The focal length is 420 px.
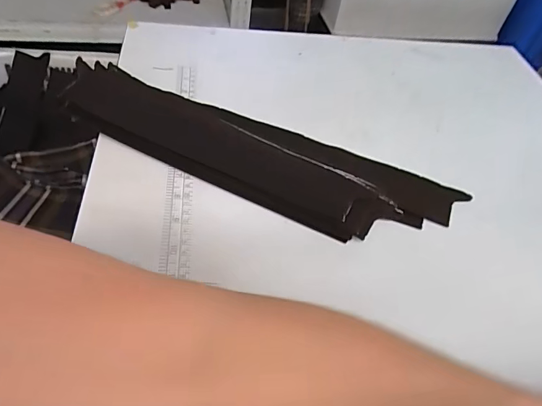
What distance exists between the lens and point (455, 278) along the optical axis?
356 mm

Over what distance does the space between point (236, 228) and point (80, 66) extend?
0.777 feet

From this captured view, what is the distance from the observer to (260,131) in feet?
1.32

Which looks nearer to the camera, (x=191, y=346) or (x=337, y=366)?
(x=191, y=346)

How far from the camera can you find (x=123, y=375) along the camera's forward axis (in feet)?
0.53

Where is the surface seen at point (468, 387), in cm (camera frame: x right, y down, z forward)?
(9.2, 8.6, 20.3)

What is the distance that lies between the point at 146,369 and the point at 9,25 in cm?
173.9

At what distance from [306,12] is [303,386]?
2.43 m

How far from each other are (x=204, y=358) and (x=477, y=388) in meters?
0.13

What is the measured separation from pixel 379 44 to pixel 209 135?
294mm

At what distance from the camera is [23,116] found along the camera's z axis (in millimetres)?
698

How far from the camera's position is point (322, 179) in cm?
36.8

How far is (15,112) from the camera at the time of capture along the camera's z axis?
69.2cm

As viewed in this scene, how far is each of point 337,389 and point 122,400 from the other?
0.303 ft

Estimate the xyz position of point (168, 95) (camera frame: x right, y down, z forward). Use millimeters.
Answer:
(-106, -111, 427)

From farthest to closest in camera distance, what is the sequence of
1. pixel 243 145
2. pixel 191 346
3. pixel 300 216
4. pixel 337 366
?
1. pixel 243 145
2. pixel 300 216
3. pixel 337 366
4. pixel 191 346

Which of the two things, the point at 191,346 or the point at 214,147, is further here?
the point at 214,147

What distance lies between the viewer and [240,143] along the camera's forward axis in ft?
1.26

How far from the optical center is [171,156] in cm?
36.4

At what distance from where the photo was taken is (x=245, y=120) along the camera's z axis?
1.379 feet

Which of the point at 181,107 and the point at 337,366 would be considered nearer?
the point at 337,366

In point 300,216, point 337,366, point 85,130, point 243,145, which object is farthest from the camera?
point 85,130

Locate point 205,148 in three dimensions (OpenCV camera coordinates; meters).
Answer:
(-0.058, -0.049, 0.369)
